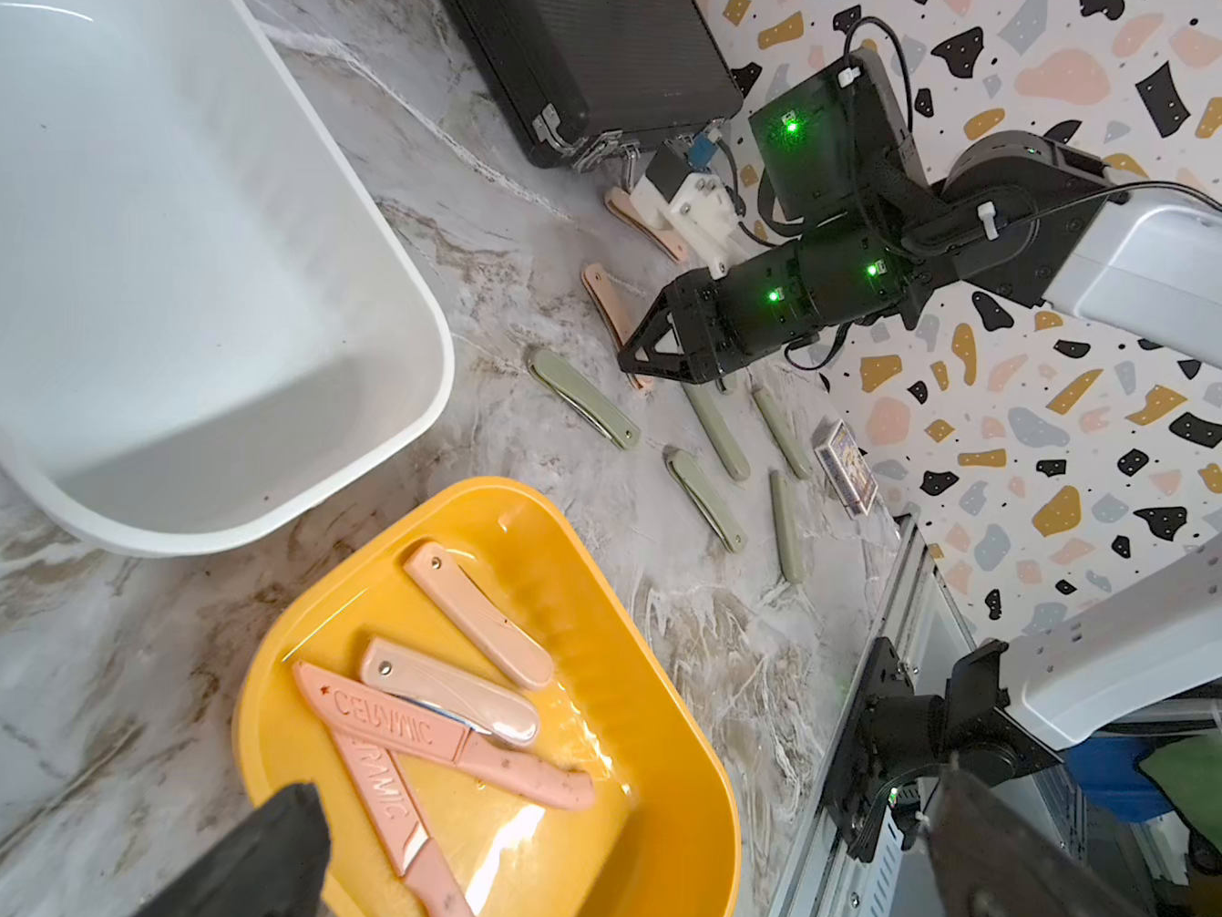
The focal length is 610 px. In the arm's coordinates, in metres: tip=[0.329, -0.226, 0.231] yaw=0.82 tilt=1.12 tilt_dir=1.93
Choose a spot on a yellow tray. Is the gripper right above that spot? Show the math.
Yellow tray: pixel (698, 772)
Where the gripper would land: (252, 805)
Gap right in the picture ≈ 0.201 m
Gap up in the picture ≈ 0.014 m
Picture right, in the arm's axes = (cos(yaw), sin(yaw)) = (cos(0.82), sin(0.82)) = (0.682, 0.731)
Picture up, in the arm's axes = (-sin(yaw), cos(yaw)) = (-0.731, 0.682)
Move = gap right × picture right + gap up × picture up = 0.201 × (0.682, 0.731) + 0.014 × (-0.731, 0.682) = (0.127, 0.156) m
New position = tip + move = (0.329, -0.226) + (0.127, 0.156) = (0.456, -0.070) m
Distance to move = √(0.127² + 0.156²) = 0.201 m
Lined up (within 0.02 m)? 0.201 ≥ 0.02, so no
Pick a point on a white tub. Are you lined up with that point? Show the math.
White tub: pixel (371, 272)
Where the gripper would land: (252, 805)
Gap right in the picture ≈ -0.015 m, after correcting for the viewing angle (in raw pixels, the point is right of the landing spot)
Gap up in the picture ≈ 0.206 m
Picture right, in the arm's axes = (cos(yaw), sin(yaw)) = (cos(0.82), sin(0.82)) = (0.682, 0.731)
Picture up, in the arm's axes = (-sin(yaw), cos(yaw)) = (-0.731, 0.682)
Move = gap right × picture right + gap up × picture up = -0.015 × (0.682, 0.731) + 0.206 × (-0.731, 0.682) = (-0.161, 0.130) m
New position = tip + move = (0.329, -0.226) + (-0.161, 0.130) = (0.168, -0.096) m
Distance to move = √((-0.161)² + 0.130²) = 0.207 m
Lined up (within 0.02 m)? 0.207 ≥ 0.02, so no
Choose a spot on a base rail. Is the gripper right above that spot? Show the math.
Base rail: pixel (804, 878)
Where the gripper would land: (252, 805)
Gap right in the picture ≈ 0.378 m
Gap up in the picture ≈ -0.046 m
Picture right, in the arm's axes = (cos(yaw), sin(yaw)) = (cos(0.82), sin(0.82)) = (0.682, 0.731)
Picture up, in the arm's axes = (-sin(yaw), cos(yaw)) = (-0.731, 0.682)
Move = gap right × picture right + gap up × picture up = 0.378 × (0.682, 0.731) + (-0.046) × (-0.731, 0.682) = (0.291, 0.245) m
New position = tip + move = (0.329, -0.226) + (0.291, 0.245) = (0.620, 0.019) m
Distance to move = √(0.291² + 0.245²) = 0.380 m
Lined up (within 0.02 m)? 0.380 ≥ 0.02, so no
